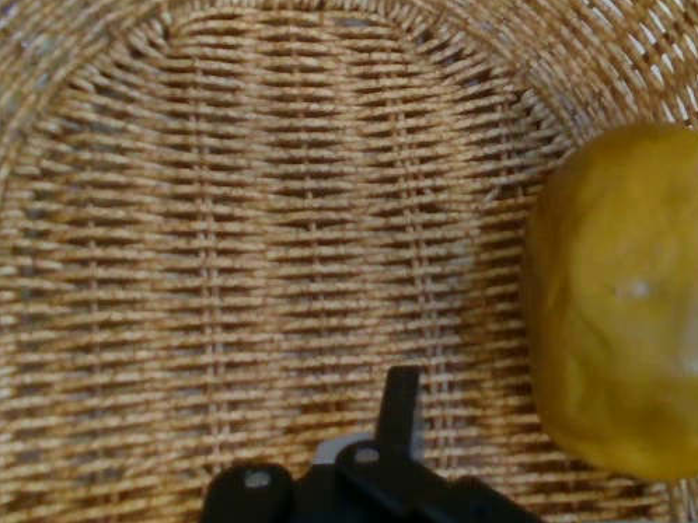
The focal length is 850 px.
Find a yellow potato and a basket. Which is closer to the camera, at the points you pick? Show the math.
Yellow potato: pixel (651, 306), depth ≈ 19.6 cm
Basket: pixel (286, 122), depth ≈ 25.1 cm
Comparison: 19.6 < 25.1
Closer: yellow potato
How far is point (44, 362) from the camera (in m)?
0.214
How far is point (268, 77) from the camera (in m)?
0.254
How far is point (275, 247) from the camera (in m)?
0.238
